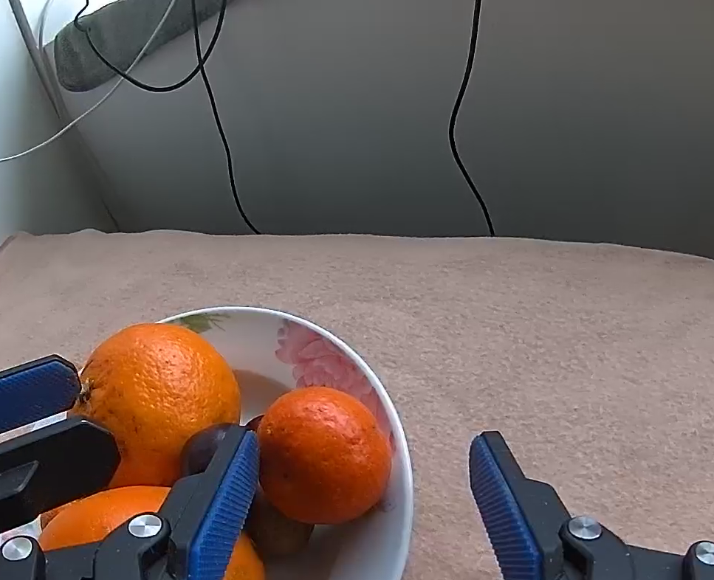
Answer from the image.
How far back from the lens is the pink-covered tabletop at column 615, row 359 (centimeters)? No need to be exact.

Estimated at 17 cm.

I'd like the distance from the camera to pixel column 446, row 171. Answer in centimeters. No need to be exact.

It's roughly 37 cm from the lens.

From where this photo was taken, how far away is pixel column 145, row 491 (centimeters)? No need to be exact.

That's 11 cm.

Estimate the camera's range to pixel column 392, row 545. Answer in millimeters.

Approximately 112 mm.

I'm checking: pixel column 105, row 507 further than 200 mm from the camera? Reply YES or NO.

NO

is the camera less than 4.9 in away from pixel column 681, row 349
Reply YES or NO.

NO

